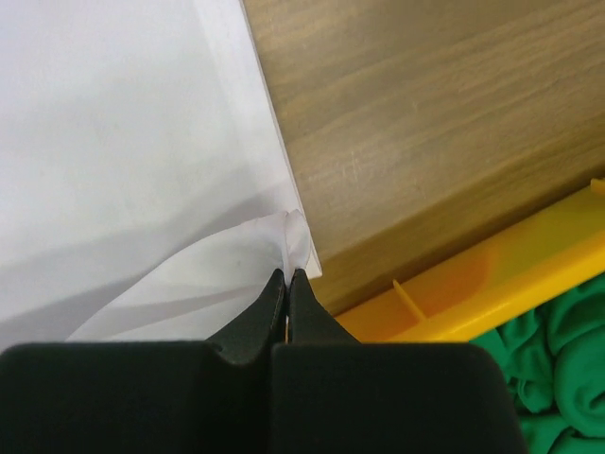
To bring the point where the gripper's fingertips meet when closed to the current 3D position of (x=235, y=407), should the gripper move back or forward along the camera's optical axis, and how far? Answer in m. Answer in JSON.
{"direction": "back", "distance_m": 0.096}

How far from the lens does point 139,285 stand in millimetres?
186

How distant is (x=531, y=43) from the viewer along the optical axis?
18.1cm

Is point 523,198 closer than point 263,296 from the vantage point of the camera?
No

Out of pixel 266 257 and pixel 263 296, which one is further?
pixel 266 257

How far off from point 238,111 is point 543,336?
0.678 feet

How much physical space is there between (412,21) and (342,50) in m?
0.035

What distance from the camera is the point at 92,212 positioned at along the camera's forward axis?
17.1cm

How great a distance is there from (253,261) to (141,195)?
6.1 cm

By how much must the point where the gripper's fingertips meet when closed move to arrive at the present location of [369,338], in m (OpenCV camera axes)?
(0.037, 0.034, 0.033)

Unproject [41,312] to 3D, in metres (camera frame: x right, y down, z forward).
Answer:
(-0.133, 0.042, 0.185)

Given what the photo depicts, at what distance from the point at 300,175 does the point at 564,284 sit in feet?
0.420

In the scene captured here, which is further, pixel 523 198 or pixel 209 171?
pixel 523 198

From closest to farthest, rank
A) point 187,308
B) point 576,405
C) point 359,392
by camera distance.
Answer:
point 359,392, point 187,308, point 576,405

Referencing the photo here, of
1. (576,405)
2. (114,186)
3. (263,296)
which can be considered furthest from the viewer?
(576,405)

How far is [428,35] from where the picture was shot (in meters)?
0.170

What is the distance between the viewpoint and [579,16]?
180 millimetres

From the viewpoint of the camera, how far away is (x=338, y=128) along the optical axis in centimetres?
17.9

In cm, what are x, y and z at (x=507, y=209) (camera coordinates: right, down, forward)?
(11.8, -1.1, 21.5)

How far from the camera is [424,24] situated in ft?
0.552

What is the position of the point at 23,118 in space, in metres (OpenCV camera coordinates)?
(-0.117, -0.046, 0.152)

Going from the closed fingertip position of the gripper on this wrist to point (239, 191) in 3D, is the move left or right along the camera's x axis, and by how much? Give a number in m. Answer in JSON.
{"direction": "left", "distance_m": 0.026}

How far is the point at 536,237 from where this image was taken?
7.49 inches

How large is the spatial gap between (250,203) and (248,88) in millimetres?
54

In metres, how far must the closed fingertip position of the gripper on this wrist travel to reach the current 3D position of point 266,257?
0.027

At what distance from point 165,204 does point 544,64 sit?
20.1 centimetres

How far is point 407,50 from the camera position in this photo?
171 millimetres
